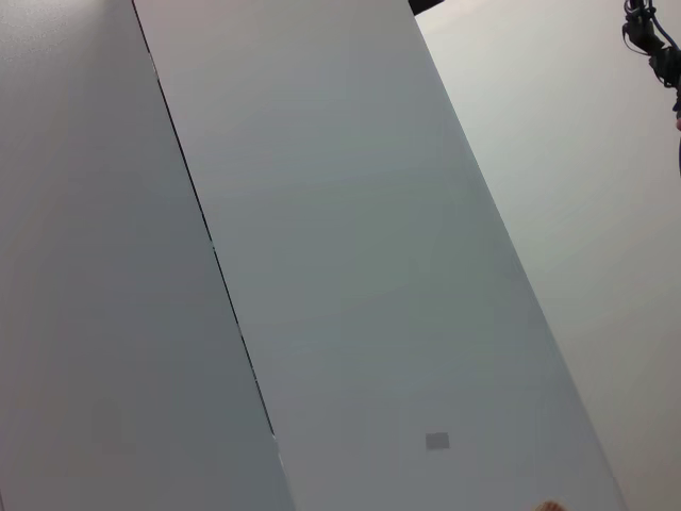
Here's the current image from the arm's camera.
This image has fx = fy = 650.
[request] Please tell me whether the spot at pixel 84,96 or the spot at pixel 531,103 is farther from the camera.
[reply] The spot at pixel 531,103
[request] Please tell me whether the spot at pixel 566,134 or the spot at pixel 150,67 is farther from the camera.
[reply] The spot at pixel 566,134
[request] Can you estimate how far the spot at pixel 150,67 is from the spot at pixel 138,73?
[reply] 1.5 inches
